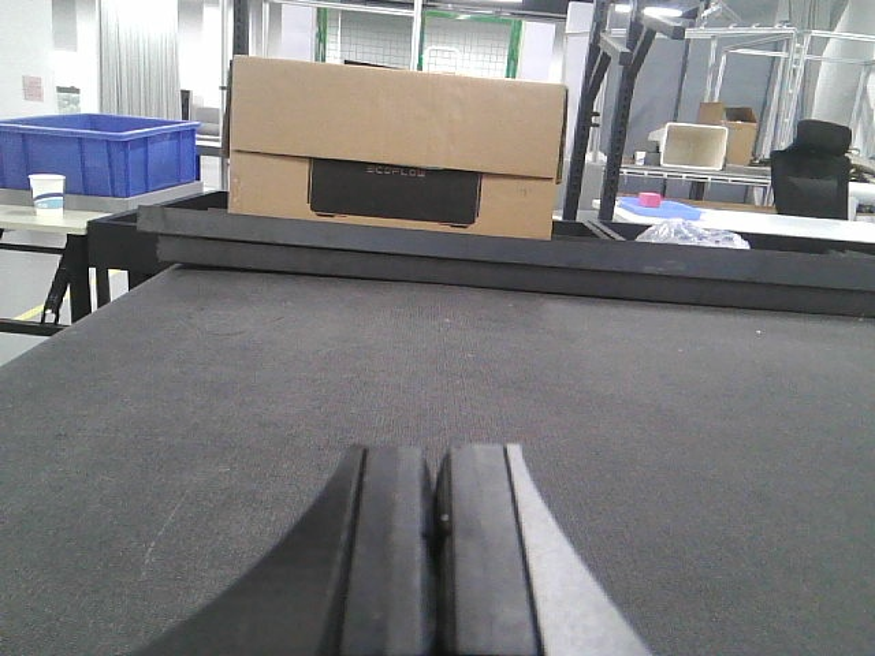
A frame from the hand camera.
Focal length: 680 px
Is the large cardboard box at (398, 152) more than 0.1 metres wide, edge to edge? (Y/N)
Y
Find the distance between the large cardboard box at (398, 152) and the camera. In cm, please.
92.4 centimetres
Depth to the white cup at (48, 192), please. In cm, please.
139.3 centimetres
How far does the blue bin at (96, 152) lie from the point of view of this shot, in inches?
56.6 inches
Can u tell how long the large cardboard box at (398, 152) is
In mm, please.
450 millimetres
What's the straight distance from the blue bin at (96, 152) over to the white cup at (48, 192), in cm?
12.7 centimetres
